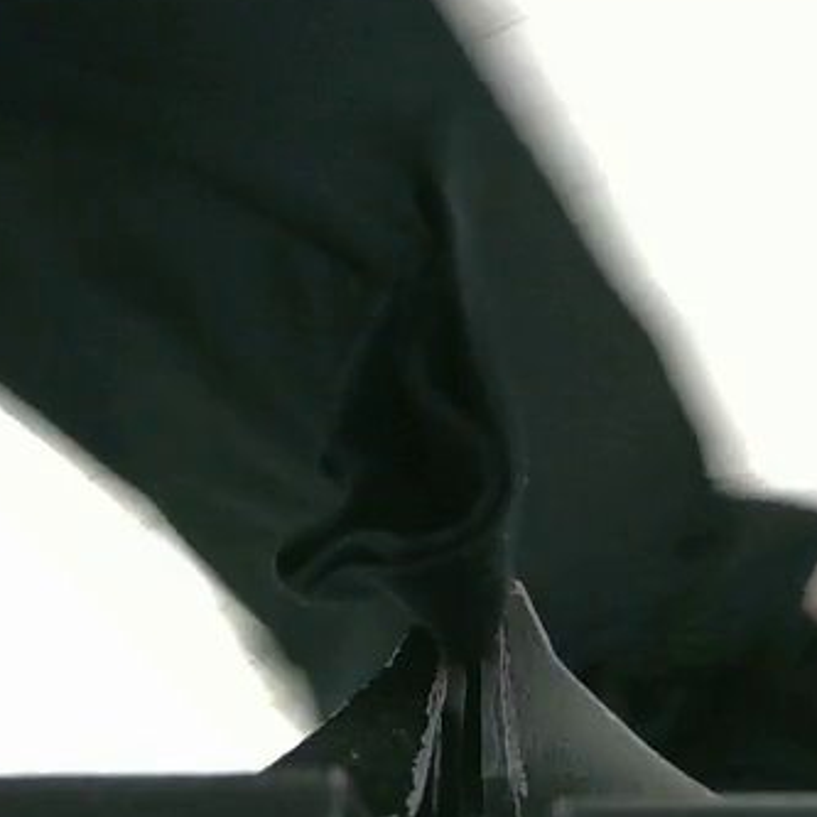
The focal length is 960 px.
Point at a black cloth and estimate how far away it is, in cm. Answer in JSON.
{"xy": [168, 143], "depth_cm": 28.0}
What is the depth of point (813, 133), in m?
0.522
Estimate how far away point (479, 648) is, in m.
0.109
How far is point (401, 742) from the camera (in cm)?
8.3
